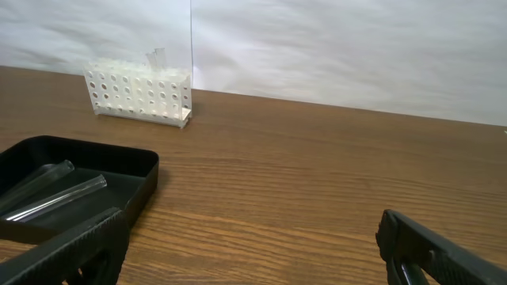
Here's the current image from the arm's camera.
depth to the test tube @ (x=60, y=199) (cm): 31.7
the test tube @ (x=60, y=199) lateral side: left
